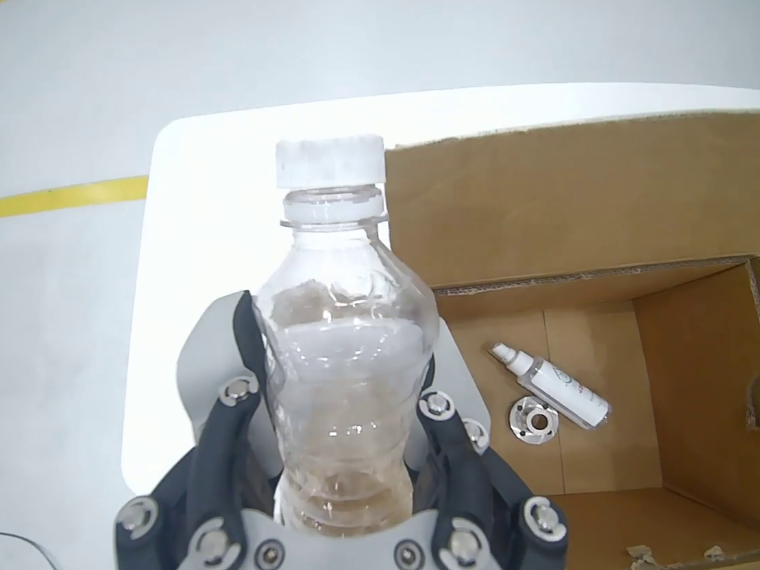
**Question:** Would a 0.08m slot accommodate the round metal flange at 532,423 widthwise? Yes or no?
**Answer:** yes

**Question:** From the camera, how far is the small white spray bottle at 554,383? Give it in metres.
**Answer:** 0.357m

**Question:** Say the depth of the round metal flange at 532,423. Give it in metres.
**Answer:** 0.379m

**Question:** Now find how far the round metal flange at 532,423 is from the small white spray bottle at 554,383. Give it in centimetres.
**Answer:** 5.6cm

